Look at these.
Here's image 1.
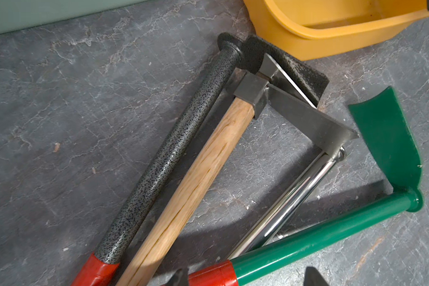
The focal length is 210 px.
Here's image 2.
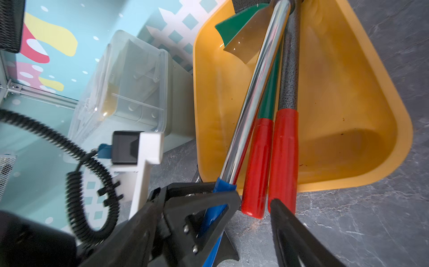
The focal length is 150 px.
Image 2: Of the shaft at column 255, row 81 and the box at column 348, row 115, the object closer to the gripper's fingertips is the shaft.
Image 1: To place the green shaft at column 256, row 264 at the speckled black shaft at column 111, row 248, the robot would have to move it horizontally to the left in the image.
